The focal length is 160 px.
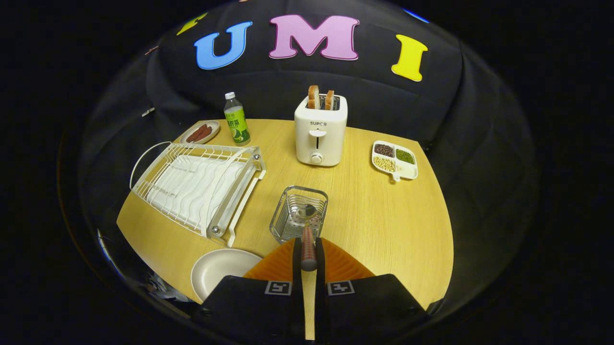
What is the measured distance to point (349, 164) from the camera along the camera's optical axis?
1.431 ft

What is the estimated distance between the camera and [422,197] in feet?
1.150

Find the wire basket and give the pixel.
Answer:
(299,212)

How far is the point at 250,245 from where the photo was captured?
0.270 metres

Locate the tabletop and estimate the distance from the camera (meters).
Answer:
(383,225), 0.299 meters

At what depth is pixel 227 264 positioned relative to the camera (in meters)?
0.225

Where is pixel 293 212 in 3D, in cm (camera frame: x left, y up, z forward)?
(3.3, -7.6, 29.5)

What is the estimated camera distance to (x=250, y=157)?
33.4cm

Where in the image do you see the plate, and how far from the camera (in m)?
[218,270], 0.211 m

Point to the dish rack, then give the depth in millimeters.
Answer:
(199, 184), 353 millimeters

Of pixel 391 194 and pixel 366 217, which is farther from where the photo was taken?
pixel 391 194

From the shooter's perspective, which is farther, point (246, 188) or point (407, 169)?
point (407, 169)

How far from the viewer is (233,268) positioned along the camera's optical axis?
8.72 inches

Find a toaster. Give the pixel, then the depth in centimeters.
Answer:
(320, 132), 32.9 centimeters

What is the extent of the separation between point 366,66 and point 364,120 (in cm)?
29.6

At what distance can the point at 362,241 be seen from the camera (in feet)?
0.902

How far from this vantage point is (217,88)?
1.770ft

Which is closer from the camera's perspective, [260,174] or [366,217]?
[366,217]

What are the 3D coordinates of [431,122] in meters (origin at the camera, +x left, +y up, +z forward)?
(-0.633, 0.337, 0.595)

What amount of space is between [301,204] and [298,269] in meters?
0.202

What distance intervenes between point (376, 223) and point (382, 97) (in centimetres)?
59.2

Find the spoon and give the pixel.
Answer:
[307, 240]

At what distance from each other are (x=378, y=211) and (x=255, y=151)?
1.061ft
